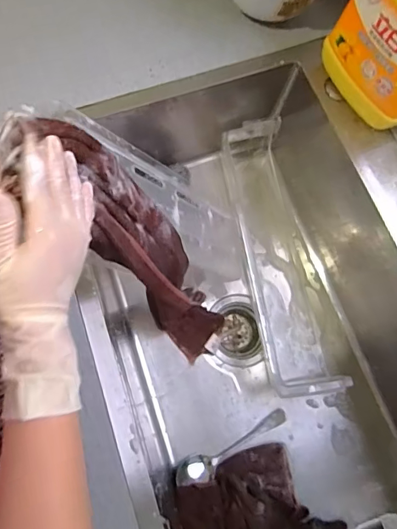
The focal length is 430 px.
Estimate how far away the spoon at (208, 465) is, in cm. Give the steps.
Edge pixels: (174, 481), (286, 420)
Physical size parallel to the image plane ≈ 18.2 cm
Size in the image = sqrt((286 - 174)^2 + (481 - 420)^2) = 128 px
Distance = focal length * physical size / size in the image = 430 * 18.2 / 128 = 61.1 cm
